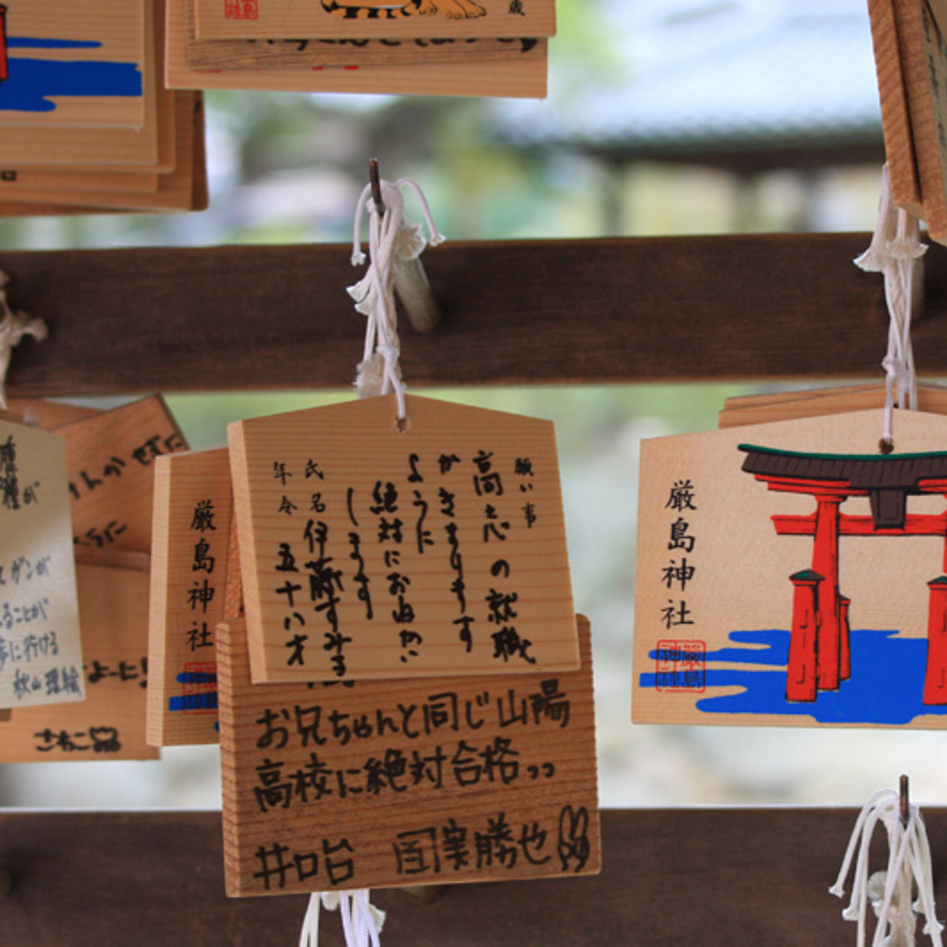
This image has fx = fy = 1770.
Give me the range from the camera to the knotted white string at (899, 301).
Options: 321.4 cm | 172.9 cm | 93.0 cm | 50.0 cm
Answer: 50.0 cm
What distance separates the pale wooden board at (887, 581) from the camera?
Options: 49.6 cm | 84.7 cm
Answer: 49.6 cm
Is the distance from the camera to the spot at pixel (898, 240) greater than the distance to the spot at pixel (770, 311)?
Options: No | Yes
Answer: No
